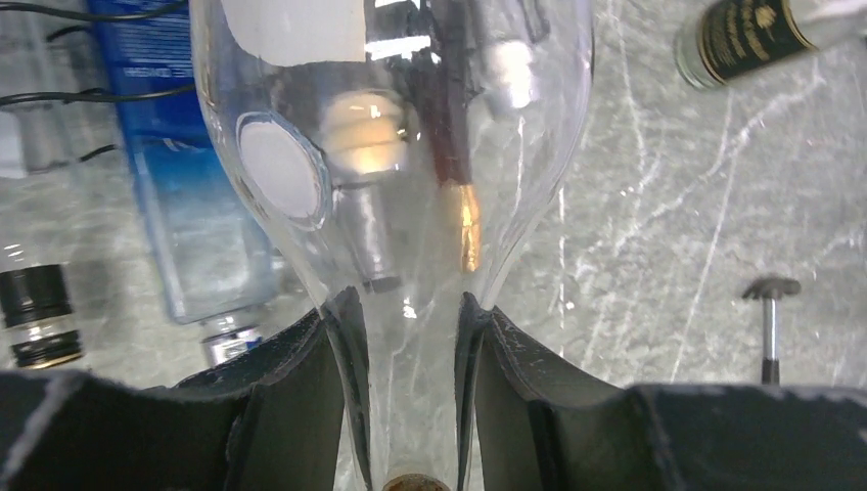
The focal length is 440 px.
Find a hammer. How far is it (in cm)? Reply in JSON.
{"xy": [772, 286], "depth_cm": 46.7}
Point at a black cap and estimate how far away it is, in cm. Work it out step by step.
Position in the image: (34, 299)
Edges: (26, 268), (39, 319)
Size in the image = sqrt((39 - 26)^2 + (319 - 268)^2) = 53 px
True size ≈ 2.8 cm
Distance = focal length * true size / size in the image = 440 * 2.8 / 53 = 23.2 cm
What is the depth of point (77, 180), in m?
0.29
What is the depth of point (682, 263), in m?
0.45
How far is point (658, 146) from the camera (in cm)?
43.9
